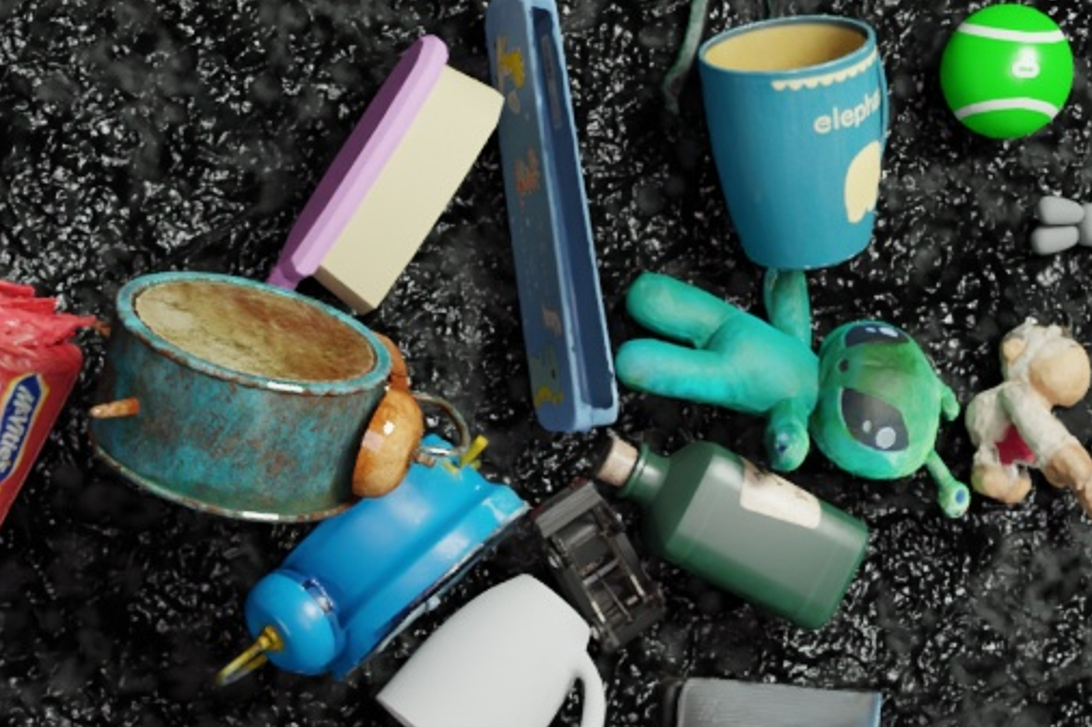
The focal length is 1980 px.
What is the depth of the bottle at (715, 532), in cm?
96.7
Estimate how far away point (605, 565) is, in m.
0.94
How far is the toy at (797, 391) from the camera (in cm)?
97.0
